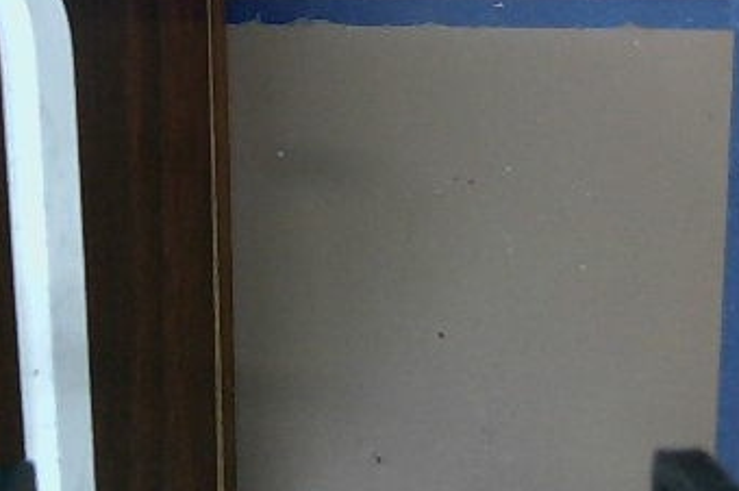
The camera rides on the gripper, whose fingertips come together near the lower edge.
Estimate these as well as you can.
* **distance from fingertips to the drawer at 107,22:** 14.0 cm.
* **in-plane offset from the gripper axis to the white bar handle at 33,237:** 5.3 cm to the left, 3.4 cm up.
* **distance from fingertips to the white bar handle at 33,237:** 6.6 cm.
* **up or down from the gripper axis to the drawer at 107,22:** Up.
